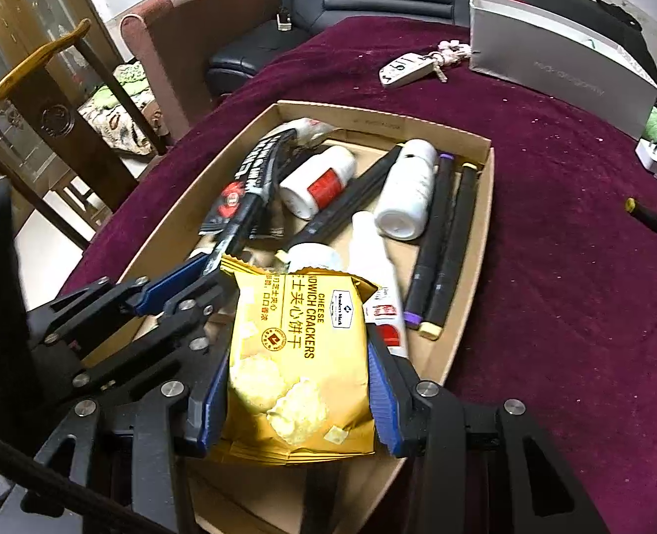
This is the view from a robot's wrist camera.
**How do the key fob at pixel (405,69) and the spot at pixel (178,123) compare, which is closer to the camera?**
The key fob at pixel (405,69)

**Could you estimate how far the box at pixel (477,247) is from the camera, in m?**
0.162 m

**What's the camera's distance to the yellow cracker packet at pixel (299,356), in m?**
0.096 m

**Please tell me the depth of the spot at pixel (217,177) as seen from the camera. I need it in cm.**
22.8 cm

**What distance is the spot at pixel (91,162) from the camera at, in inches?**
22.1 in

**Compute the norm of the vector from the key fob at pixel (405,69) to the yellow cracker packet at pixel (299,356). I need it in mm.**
348 mm

